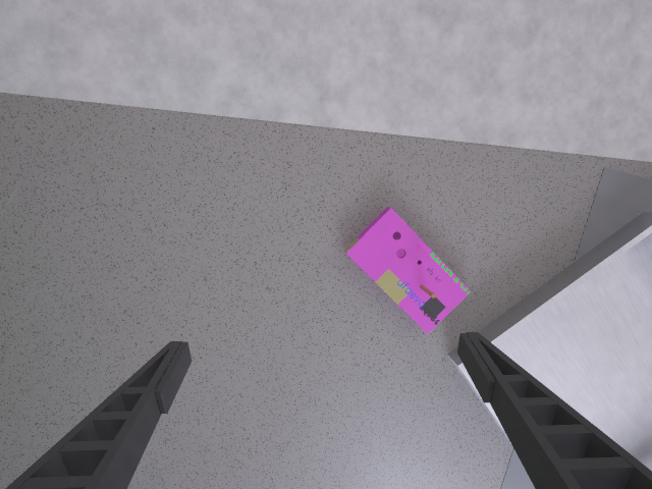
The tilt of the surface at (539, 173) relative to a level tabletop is 0°.
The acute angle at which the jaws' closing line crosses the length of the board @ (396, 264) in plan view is 46°.
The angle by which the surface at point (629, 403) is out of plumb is 90°.
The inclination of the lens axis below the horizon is 79°.
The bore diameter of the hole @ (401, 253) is 0.4 inches.
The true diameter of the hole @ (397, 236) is 0.3 inches.
